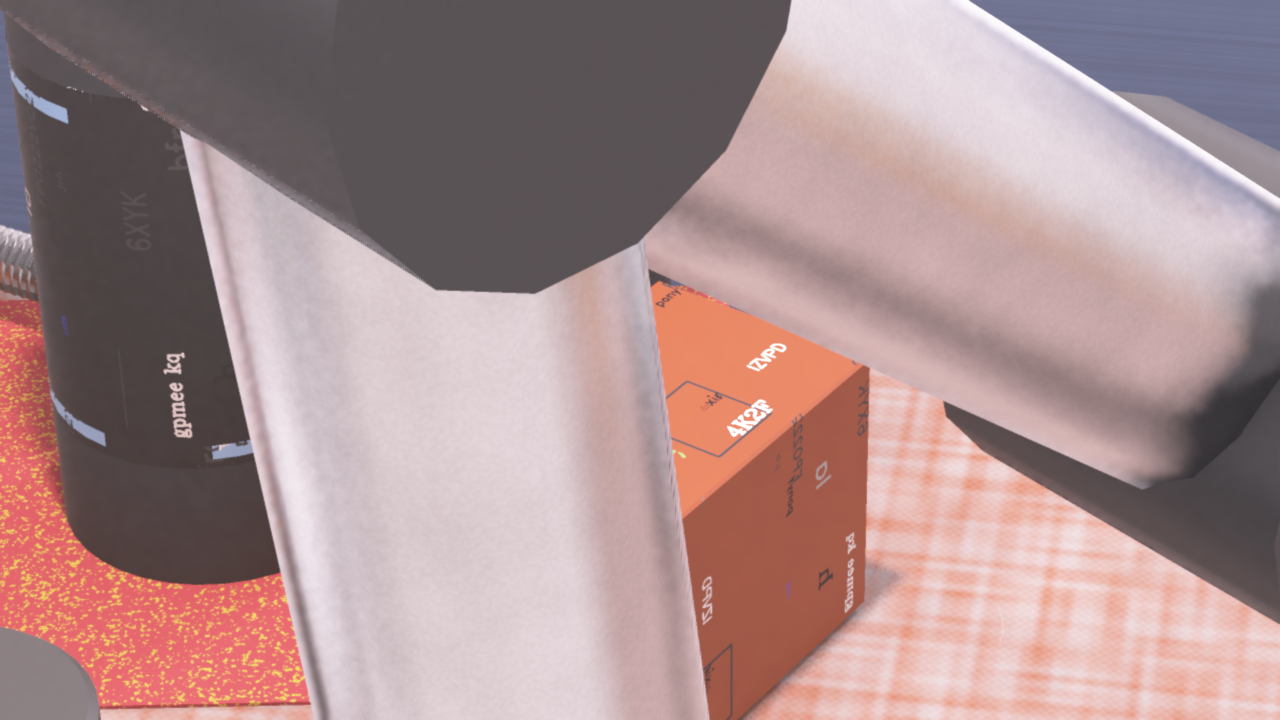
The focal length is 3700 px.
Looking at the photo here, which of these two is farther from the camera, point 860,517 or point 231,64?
point 860,517

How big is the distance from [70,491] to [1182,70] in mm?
552

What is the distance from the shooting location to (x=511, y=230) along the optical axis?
47.4 centimetres

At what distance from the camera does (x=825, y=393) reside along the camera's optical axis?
95.9 centimetres

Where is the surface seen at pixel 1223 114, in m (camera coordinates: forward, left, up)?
(1.430, -0.225, 0.095)

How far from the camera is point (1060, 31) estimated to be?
142.4 cm

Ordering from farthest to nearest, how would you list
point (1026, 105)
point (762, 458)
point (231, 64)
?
point (762, 458) > point (1026, 105) > point (231, 64)

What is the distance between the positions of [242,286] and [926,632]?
1.718ft

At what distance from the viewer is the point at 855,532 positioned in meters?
0.998

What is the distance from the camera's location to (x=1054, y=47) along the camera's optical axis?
1.428m

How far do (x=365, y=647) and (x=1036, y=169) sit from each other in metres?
0.133

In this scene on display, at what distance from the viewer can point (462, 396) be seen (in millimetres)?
508

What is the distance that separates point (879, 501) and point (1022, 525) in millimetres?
42

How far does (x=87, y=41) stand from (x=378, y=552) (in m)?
0.087

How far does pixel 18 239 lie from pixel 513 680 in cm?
61.8

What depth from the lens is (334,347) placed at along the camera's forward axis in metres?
0.504

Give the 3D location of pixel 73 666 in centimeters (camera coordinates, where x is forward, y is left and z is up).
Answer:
(77.6, 11.9, -6.4)

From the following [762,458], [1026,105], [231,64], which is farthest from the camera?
[762,458]

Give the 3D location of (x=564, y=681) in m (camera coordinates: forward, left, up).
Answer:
(0.544, 0.011, -0.047)

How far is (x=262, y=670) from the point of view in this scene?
3.270 ft

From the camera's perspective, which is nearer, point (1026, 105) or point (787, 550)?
point (1026, 105)

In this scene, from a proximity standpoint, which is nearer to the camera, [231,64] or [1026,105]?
[231,64]

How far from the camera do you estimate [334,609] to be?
0.542m
